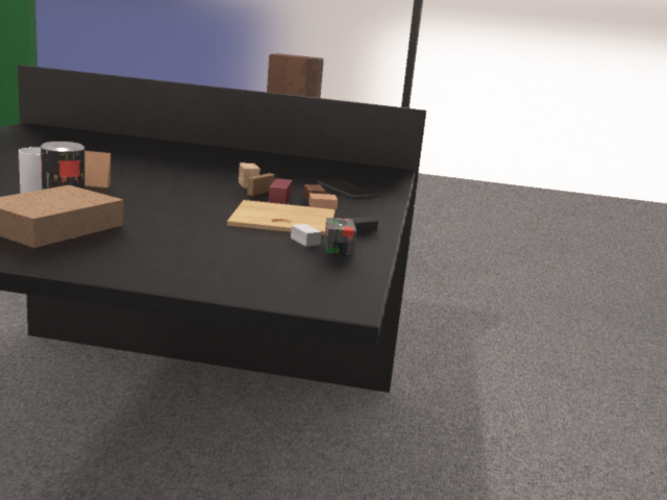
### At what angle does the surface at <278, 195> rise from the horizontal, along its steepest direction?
90 deg

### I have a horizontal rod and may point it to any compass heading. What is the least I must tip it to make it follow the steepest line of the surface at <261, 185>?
90 deg

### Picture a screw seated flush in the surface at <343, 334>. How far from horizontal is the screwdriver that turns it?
0 deg

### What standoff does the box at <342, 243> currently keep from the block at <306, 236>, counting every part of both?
0.8 centimeters

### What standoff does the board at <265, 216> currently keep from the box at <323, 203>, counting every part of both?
2.1 centimeters

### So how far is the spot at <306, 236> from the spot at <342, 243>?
6.6 centimeters

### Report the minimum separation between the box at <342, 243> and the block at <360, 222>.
6.8 centimeters

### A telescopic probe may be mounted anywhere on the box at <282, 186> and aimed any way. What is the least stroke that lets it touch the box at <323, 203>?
4.5 centimeters

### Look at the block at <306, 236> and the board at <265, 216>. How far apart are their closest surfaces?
1.9 centimeters

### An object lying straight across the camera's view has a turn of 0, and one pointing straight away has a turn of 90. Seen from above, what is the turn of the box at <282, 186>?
85 deg

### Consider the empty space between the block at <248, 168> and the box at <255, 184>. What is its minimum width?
2.0 centimeters

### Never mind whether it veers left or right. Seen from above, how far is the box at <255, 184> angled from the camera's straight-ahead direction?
31 deg

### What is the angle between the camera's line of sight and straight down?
73 deg

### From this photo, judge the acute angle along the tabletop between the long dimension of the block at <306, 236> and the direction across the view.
56 deg

